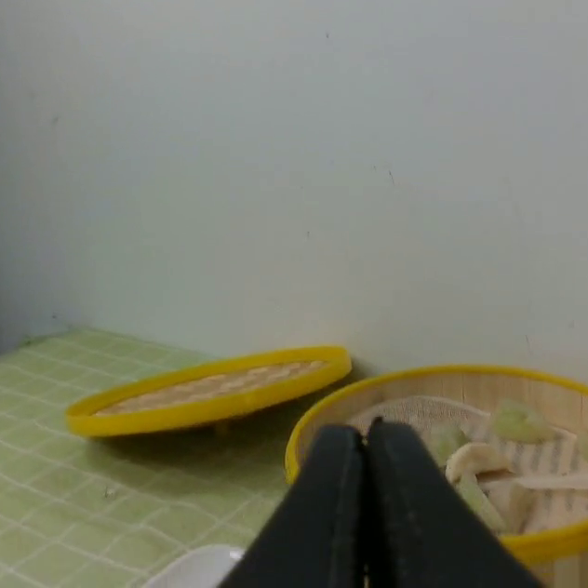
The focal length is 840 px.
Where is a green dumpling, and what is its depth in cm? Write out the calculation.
Location: (519, 423)
Edge pixels: (493, 415), (556, 434)
Apparent size = sqrt((556 - 493)**2 + (434 - 415)**2) = 66 px
Real size ~ 5.2 cm
Depth = focal length * real size / apparent size = 840 * 5.2 / 66 = 66.2 cm
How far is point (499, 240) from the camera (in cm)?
71.1
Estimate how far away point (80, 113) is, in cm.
100.3
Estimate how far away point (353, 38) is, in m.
0.743
